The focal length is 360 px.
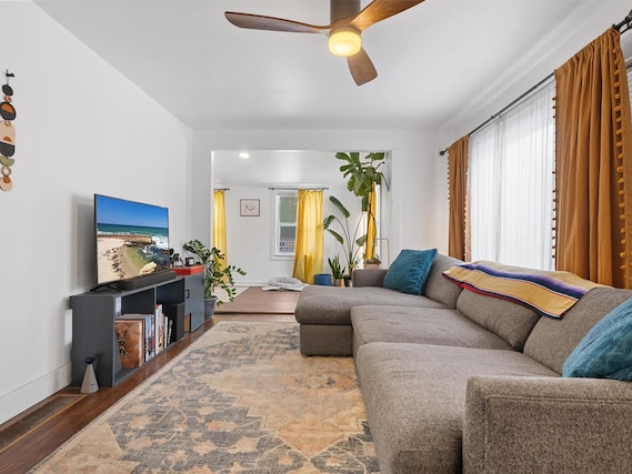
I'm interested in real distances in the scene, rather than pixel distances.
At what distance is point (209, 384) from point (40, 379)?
0.97 meters

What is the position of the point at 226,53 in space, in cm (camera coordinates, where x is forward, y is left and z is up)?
(267, 67, 137)

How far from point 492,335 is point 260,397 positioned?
4.53 ft

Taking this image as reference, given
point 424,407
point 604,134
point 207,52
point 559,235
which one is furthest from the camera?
point 207,52

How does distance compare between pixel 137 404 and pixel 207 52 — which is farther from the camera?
pixel 207 52

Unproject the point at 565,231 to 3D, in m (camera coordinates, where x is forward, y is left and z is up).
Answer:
(2.12, -1.47, 0.03)

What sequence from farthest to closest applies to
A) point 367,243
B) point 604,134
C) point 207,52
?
point 367,243
point 207,52
point 604,134

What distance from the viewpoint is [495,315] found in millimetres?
2052

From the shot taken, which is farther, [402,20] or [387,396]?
[402,20]

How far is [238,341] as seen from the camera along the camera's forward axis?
3.28 meters

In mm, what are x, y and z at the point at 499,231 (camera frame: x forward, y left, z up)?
(3202, -1632, 49)

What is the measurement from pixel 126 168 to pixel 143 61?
888 millimetres

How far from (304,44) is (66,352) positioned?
104 inches

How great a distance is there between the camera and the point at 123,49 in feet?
8.55

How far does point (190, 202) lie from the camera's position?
461 cm

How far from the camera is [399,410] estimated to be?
111 centimetres

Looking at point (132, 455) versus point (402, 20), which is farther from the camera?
point (402, 20)

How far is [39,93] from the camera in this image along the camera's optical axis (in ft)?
7.02

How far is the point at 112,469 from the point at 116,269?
149 cm

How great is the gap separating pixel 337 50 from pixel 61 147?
186 cm

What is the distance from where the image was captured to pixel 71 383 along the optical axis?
7.75ft

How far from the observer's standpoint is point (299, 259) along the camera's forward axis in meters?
7.75

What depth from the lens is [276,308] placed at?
502 centimetres
